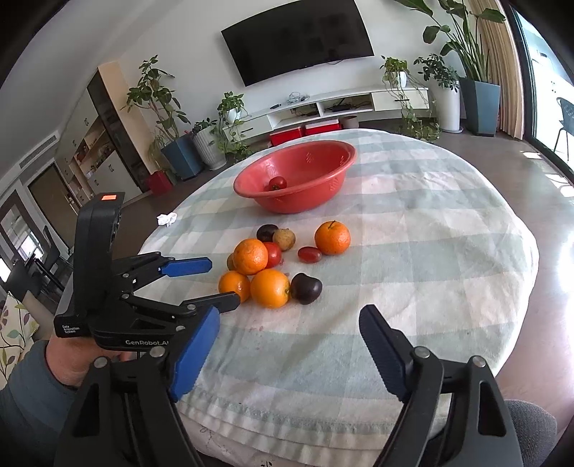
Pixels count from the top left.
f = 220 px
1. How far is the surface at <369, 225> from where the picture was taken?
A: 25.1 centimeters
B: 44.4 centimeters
A: 25.1 centimeters
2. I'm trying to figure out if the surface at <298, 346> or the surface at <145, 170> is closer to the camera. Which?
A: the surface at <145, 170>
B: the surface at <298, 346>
B: the surface at <298, 346>
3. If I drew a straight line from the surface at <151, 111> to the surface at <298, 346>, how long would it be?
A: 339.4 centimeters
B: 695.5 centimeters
A: 339.4 centimeters
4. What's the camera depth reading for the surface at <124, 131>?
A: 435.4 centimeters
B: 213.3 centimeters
B: 213.3 centimeters
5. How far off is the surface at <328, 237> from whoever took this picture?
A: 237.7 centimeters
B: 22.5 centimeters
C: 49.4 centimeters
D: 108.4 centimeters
B: 22.5 centimeters
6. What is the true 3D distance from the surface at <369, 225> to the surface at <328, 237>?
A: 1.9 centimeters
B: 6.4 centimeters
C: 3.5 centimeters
B: 6.4 centimeters
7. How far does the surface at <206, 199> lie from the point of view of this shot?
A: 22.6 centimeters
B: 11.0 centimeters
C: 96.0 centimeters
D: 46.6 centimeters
D: 46.6 centimeters
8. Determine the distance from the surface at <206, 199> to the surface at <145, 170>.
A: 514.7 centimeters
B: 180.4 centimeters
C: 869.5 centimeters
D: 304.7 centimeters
D: 304.7 centimeters
